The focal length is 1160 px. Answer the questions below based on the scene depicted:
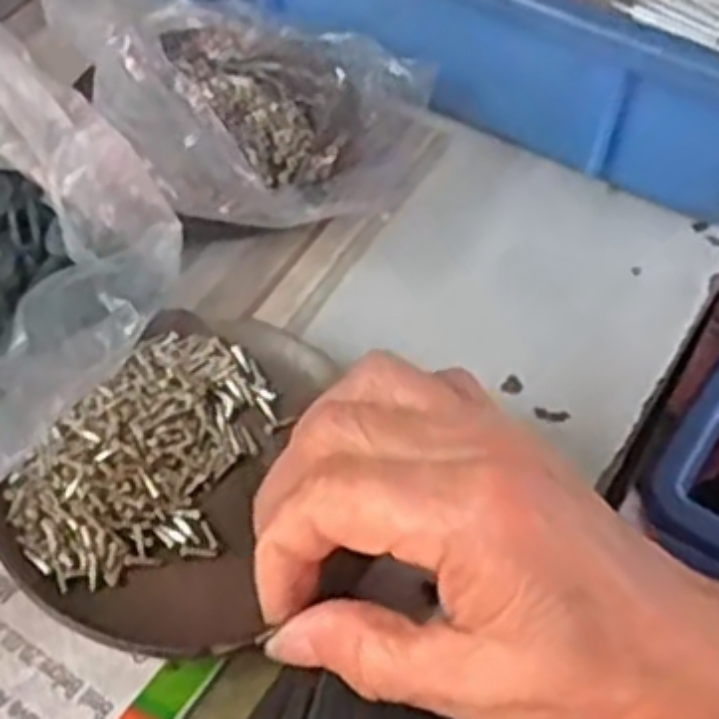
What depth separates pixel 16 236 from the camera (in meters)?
0.386

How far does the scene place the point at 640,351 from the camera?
41.0cm

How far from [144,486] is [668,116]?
224 millimetres

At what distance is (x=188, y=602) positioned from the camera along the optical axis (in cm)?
31.4

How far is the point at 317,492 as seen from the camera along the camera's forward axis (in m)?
0.279

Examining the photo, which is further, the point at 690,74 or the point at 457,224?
the point at 457,224

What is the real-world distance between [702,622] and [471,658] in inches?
2.07

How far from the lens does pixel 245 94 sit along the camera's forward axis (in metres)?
0.459

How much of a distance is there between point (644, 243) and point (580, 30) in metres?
0.089

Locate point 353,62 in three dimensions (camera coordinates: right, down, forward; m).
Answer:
(-0.002, -0.115, 0.447)

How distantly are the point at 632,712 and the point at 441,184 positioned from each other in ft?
0.768

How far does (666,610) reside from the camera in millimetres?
269

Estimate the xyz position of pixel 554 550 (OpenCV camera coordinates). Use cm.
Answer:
(4.2, 4.2, 26.2)

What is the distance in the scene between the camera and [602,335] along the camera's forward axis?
0.414 m

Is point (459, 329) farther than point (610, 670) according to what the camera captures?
Yes

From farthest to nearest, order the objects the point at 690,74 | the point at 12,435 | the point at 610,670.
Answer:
the point at 690,74
the point at 12,435
the point at 610,670

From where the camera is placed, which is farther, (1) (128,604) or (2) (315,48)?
(2) (315,48)

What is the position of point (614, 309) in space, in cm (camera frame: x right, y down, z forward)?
(9.0, -1.8, 42.2)

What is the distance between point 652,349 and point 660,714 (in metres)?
0.170

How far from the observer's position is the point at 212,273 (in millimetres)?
411

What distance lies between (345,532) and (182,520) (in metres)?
0.075

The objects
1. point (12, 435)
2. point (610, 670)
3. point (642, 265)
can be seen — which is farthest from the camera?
point (642, 265)

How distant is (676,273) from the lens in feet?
1.424
